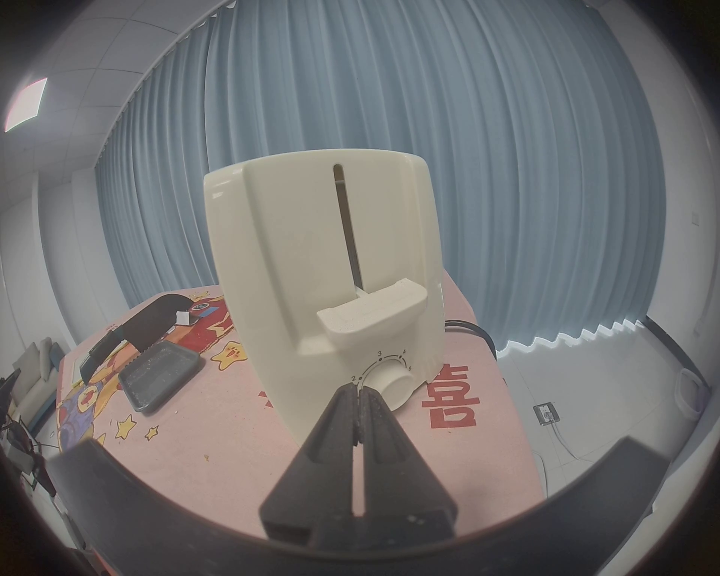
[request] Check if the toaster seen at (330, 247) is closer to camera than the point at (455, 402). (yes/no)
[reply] yes
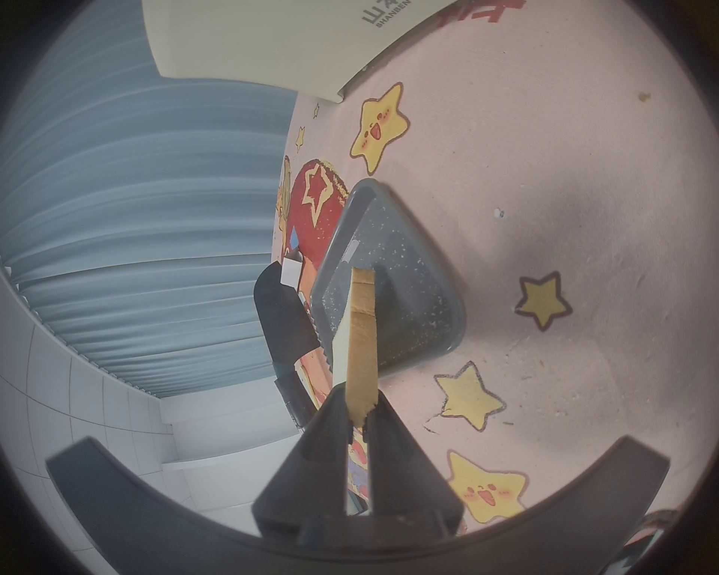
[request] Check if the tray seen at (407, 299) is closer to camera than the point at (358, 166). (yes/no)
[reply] yes
